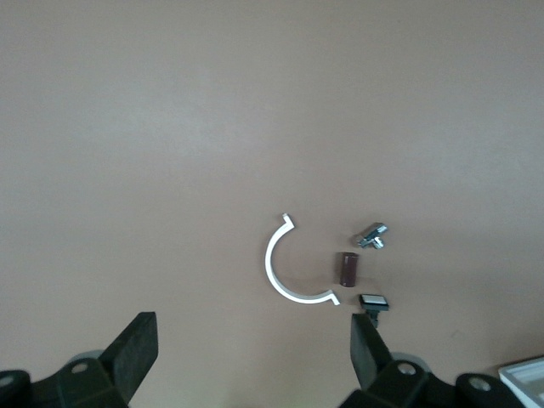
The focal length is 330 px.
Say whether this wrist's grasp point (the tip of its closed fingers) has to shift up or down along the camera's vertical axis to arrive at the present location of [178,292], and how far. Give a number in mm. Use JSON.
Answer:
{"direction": "down", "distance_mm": 108}

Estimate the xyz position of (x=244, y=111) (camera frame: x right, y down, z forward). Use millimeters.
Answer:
(-56, -179, 614)

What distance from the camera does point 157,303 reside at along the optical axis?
66.3cm

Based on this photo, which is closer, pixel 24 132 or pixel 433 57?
pixel 433 57

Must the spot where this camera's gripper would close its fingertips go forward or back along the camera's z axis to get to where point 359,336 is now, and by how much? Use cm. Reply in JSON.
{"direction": "back", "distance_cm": 2.5}

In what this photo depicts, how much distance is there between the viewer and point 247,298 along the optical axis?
25.78 inches

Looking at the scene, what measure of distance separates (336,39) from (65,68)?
19.99 inches

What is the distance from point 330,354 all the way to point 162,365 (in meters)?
0.34

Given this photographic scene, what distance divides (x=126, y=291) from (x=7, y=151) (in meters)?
0.36

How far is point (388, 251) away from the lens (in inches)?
24.97

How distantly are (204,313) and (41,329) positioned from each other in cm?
34.6

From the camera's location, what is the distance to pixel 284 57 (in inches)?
23.64

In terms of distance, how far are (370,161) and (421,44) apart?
0.23 m

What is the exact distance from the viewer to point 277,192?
629mm

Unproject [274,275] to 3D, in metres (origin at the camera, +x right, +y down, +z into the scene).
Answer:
(0.001, 0.134, 0.646)

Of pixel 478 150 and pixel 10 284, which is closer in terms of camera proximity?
pixel 478 150

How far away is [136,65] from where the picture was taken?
2.005 ft

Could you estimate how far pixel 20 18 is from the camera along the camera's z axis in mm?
608

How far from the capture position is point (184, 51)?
60.5 cm

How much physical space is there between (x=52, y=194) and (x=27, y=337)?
0.31 m

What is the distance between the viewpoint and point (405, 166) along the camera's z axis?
61.5 centimetres

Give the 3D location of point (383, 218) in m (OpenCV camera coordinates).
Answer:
(0.208, 0.021, 0.628)

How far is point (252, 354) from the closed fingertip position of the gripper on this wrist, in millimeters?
558

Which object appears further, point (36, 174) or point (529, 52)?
point (36, 174)

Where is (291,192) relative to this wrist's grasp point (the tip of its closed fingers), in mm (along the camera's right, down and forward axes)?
(43, -91, 464)
